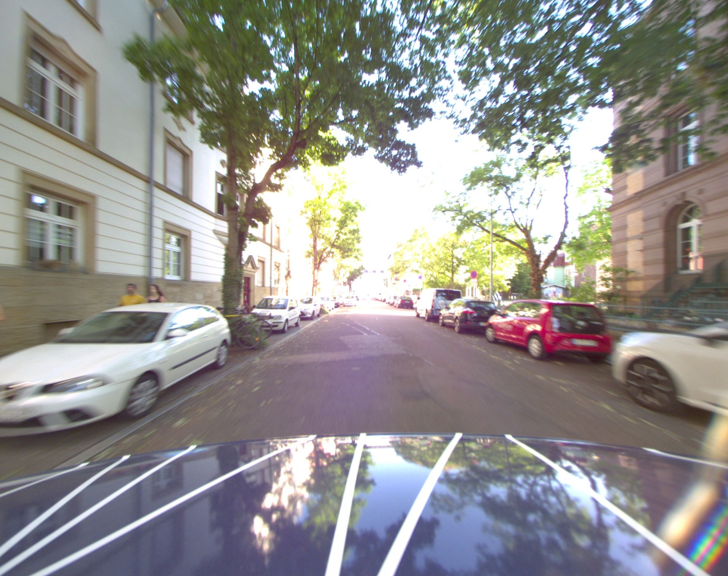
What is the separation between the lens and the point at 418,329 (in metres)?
13.1

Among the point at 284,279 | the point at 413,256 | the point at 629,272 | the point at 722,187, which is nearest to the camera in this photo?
the point at 722,187

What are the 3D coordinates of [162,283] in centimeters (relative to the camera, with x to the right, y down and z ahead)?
(-677, -13, 946)

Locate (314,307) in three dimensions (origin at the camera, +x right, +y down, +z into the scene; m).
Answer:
(-3.13, 1.24, 17.83)

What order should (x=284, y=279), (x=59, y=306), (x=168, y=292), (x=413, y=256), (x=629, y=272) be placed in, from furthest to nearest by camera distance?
1. (x=413, y=256)
2. (x=284, y=279)
3. (x=629, y=272)
4. (x=168, y=292)
5. (x=59, y=306)

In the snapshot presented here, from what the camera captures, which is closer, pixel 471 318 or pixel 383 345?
pixel 383 345

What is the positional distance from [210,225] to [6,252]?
7.45 metres

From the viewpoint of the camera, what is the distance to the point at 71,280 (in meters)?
6.50

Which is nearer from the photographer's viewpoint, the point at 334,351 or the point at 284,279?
the point at 334,351

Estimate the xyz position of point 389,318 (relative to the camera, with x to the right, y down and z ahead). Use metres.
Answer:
(1.69, 2.05, 18.93)

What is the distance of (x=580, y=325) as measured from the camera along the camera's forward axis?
20.8 ft

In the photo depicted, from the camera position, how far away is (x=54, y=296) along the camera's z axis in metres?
6.17

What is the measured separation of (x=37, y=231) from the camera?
6144mm

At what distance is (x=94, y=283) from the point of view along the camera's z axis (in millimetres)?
7074

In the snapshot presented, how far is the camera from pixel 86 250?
22.8 ft

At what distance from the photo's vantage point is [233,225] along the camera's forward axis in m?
8.34

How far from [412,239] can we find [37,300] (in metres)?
37.3

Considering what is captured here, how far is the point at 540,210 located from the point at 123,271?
68.0ft

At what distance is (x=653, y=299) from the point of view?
12.3 metres

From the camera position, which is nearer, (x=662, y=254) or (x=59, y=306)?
(x=59, y=306)

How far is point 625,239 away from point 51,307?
935 inches

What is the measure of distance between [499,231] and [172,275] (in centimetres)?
1876

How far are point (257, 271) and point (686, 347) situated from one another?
697 inches
